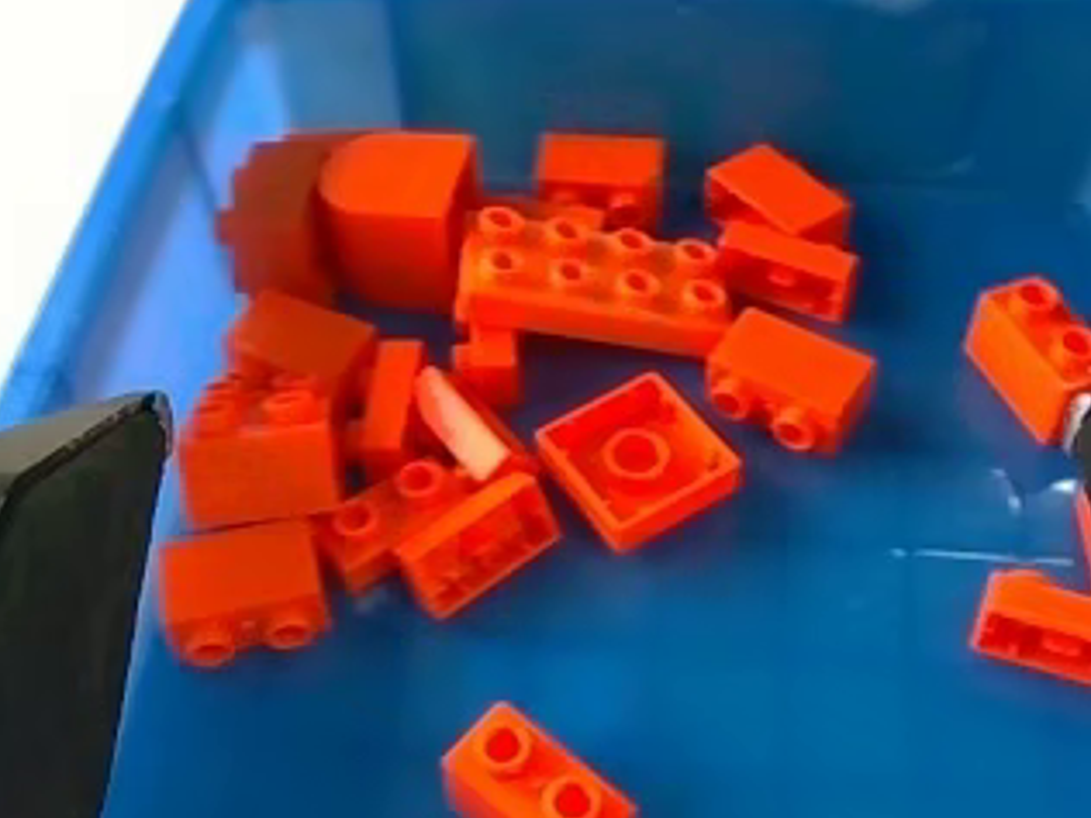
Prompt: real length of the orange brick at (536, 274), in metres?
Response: 0.057 m

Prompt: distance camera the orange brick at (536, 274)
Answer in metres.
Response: 0.294 m

